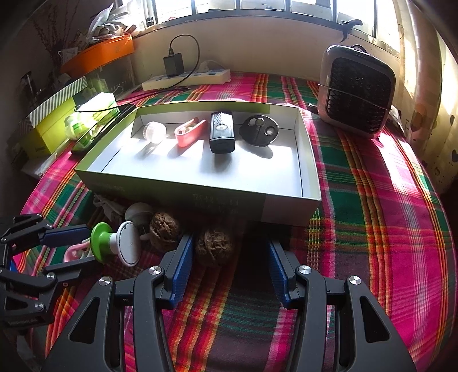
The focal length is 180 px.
Prompt: Counting the translucent round cap at (155, 132) and the black round disc at (259, 130), how many lie further right in the image than the black round disc at (259, 130): one or none?
Response: none

Prompt: With 12 o'clock as straight ahead, which is closer to the direction of the translucent round cap at (155, 132) for a viewer in front of the camera looking back at it: 3 o'clock or 9 o'clock?
Response: 3 o'clock

Prompt: Treated as a south-up map, would the black rectangular lamp at (221, 133) lie to the south of the wrinkled brown walnut at (215, 246)?
Response: yes

